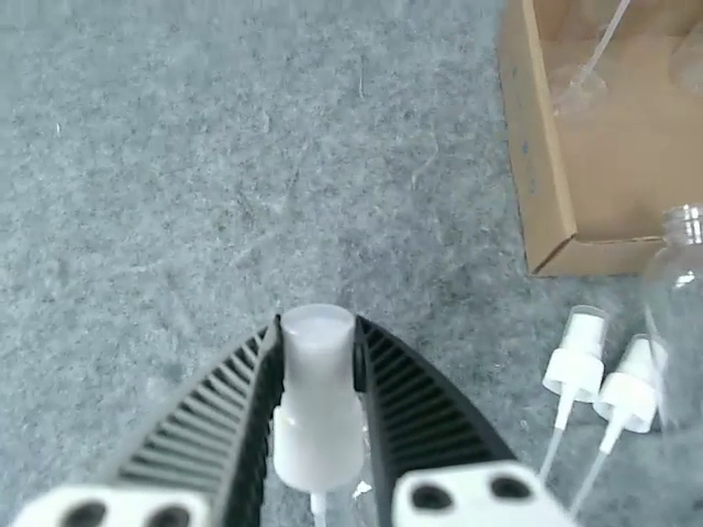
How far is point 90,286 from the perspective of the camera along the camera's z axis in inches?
11.29

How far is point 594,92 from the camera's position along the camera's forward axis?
0.303 meters

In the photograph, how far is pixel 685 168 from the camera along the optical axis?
11.11 inches

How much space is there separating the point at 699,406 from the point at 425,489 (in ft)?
0.685

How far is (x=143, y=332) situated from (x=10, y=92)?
21.8 cm

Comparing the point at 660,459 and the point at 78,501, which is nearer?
the point at 78,501

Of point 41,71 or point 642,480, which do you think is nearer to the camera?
point 642,480

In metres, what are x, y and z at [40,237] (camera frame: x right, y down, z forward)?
(-0.190, -0.018, 0.304)

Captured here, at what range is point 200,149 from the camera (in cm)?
31.1

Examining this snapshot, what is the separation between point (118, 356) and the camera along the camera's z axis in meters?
0.272

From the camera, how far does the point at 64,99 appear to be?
341 mm

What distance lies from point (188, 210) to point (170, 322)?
0.068 metres

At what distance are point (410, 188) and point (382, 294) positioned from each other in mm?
67

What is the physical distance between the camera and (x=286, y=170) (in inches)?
11.85

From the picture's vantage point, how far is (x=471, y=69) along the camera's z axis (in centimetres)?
31.9

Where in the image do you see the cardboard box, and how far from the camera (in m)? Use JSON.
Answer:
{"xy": [549, 176], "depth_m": 0.239}

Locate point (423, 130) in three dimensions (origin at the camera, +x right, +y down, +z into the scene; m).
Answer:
(0.045, -0.084, 0.303)

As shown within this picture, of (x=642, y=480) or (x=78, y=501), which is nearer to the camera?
(x=78, y=501)
